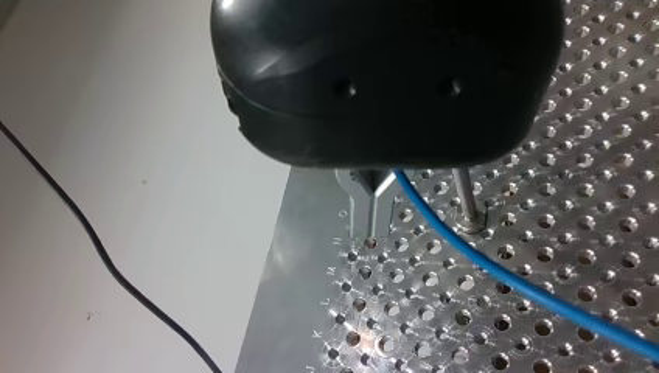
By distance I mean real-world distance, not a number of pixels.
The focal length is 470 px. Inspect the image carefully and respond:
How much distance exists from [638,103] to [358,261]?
0.193 metres

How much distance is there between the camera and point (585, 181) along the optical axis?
0.895 ft

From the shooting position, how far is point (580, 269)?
0.827ft

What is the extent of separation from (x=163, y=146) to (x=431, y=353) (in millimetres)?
300

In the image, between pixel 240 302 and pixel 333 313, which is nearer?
pixel 333 313

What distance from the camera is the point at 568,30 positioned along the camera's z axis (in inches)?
12.80

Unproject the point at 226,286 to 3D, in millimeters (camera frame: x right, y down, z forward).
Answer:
(-76, 64, 335)

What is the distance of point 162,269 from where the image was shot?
1.188 feet

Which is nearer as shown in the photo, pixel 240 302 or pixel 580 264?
pixel 580 264

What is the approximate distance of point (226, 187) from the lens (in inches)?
14.96

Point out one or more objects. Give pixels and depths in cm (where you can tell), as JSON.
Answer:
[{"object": "thin black wire", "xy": [104, 257]}, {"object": "blue cable", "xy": [504, 275]}, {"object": "thin post", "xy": [468, 204], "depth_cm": 26.6}]

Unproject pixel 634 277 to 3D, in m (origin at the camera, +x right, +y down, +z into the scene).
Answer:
(0.154, 0.041, 0.242)

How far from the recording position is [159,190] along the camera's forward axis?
406 mm

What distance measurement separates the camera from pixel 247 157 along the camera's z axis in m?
0.387

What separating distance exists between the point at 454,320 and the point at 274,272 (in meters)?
0.121

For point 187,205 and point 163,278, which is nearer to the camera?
point 163,278

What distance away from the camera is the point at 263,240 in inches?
13.47

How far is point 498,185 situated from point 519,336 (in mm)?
90
